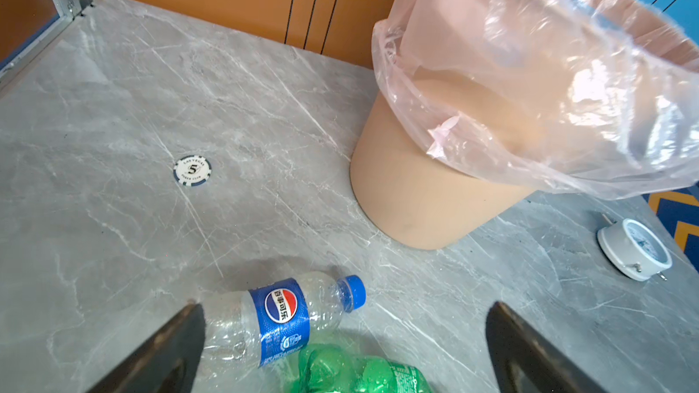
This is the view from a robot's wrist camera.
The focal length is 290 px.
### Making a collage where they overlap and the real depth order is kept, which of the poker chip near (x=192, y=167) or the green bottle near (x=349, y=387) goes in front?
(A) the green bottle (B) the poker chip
(A) the green bottle

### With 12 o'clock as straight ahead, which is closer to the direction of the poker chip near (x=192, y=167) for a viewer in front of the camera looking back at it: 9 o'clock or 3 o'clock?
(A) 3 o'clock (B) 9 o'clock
(A) 3 o'clock

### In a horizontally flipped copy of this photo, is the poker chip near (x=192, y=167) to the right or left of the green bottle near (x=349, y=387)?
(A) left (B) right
(B) right

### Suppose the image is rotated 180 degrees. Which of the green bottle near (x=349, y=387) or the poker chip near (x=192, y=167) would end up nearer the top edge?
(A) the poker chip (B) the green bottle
(B) the green bottle

